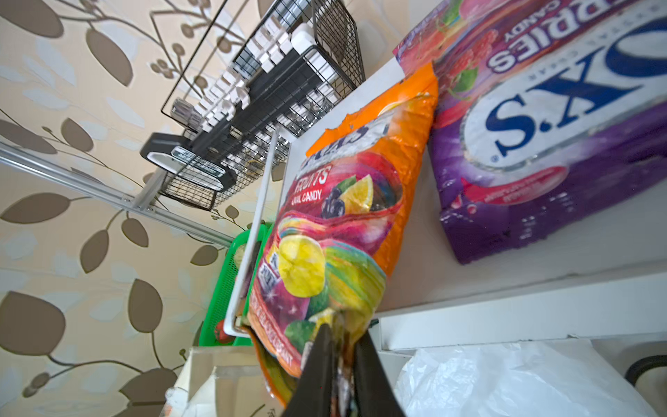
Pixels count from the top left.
Prompt: Report the depth value at the spot at pixel column 398, row 59. [inches]
Response: 6.6

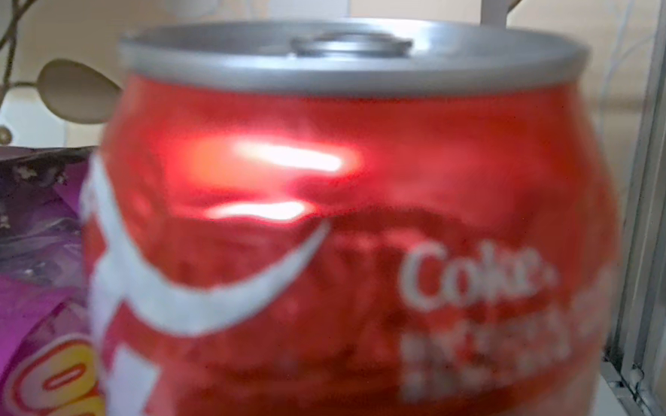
Prompt: Report the depth value at the spot at pixel column 59, row 347. [inches]
Response: 4.2

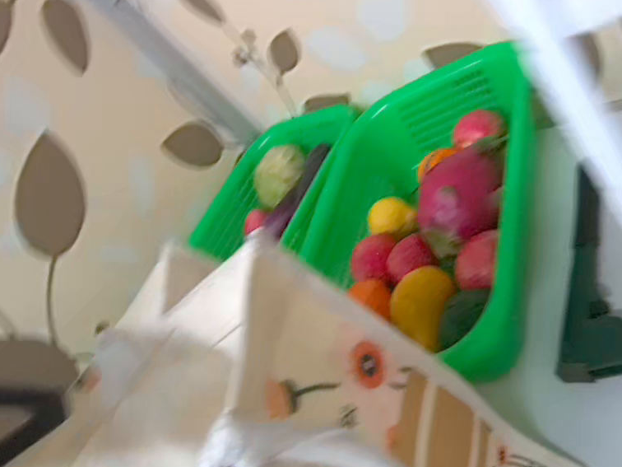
Prompt: Report the depth value at the spot at pixel column 291, row 88. [inches]
Response: 32.4

